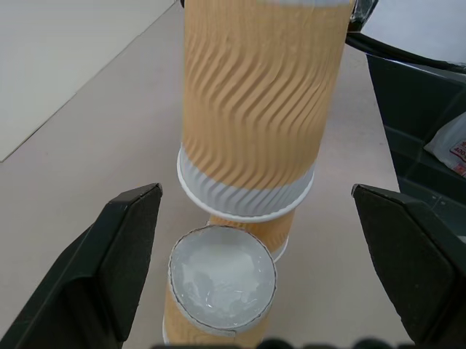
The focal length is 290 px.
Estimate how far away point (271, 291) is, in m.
0.135
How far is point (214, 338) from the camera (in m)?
0.128
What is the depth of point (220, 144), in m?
0.105
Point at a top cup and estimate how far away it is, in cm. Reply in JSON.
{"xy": [263, 58], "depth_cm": 8.6}
